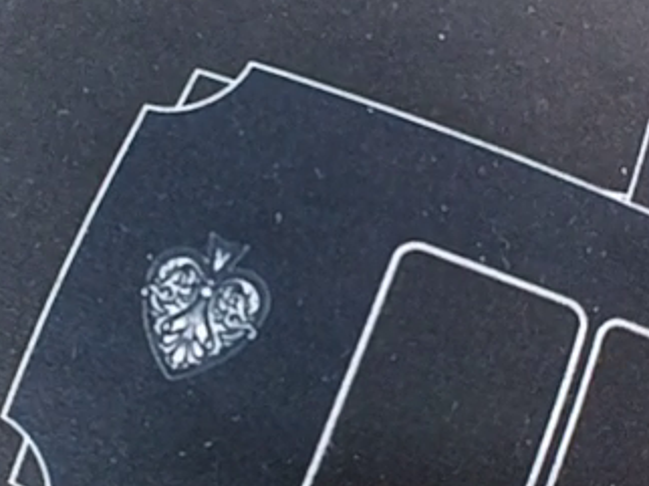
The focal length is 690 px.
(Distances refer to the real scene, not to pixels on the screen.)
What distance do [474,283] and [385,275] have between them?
0.046 ft

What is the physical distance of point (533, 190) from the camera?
0.111 meters

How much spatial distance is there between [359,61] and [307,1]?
1.6cm

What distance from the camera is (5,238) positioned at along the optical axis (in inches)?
4.33

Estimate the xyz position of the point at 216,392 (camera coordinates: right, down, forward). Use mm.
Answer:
(-17, 23, 102)

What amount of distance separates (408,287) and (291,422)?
1.09 inches

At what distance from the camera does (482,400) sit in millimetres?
101

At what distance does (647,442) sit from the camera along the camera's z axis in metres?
0.098

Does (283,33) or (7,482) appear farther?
(283,33)

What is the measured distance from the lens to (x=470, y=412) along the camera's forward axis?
3.97 inches

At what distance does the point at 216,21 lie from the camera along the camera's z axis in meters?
0.121

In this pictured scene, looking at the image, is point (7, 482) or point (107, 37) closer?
point (7, 482)

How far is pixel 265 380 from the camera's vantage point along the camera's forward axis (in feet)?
0.337

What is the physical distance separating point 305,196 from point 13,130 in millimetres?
56

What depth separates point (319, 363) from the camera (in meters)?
0.103

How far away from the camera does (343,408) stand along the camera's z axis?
0.333 feet

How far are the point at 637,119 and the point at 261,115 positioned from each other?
0.067 metres

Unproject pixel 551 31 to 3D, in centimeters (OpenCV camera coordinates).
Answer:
(4.2, -4.0, 11.9)

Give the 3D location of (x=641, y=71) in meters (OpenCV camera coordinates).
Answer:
(0.059, -0.033, 0.117)
